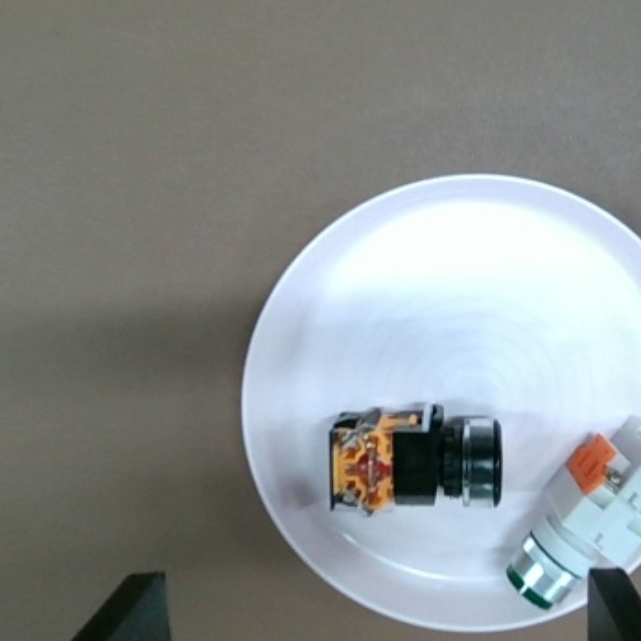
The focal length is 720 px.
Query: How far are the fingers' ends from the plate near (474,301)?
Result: 0.149 m.
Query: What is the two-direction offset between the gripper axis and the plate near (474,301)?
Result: Right: 0.033 m / up: 0.053 m.
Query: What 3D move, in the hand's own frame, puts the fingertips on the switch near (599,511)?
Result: Right: 0.078 m / down: 0.023 m / forward: 0.101 m.
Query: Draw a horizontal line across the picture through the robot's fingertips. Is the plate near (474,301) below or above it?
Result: Above.
